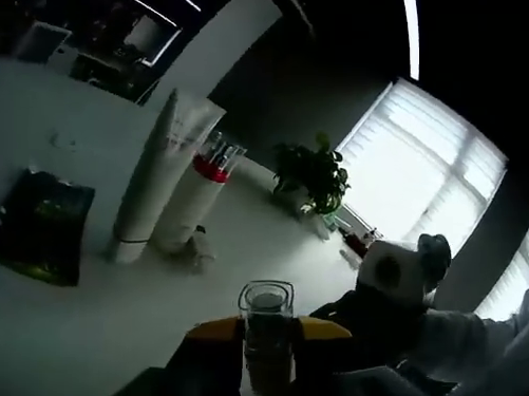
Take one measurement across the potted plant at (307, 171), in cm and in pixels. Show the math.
Actual span ~ 31.7 cm
Endpoints: (300, 145), (318, 213)
Apparent span = sqrt((318 - 300)**2 + (213 - 145)**2) = 70 px
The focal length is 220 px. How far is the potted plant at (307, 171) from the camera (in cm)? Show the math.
Distance = focal length * actual span / apparent span = 220 * 31.7 / 70 = 99.6 cm
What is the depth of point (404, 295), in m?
0.159
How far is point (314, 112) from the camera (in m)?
2.535
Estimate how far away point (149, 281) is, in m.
0.205
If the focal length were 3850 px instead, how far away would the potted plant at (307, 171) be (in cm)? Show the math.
Distance = focal length * actual span / apparent span = 3850 * 31.7 / 70 = 1743.5 cm
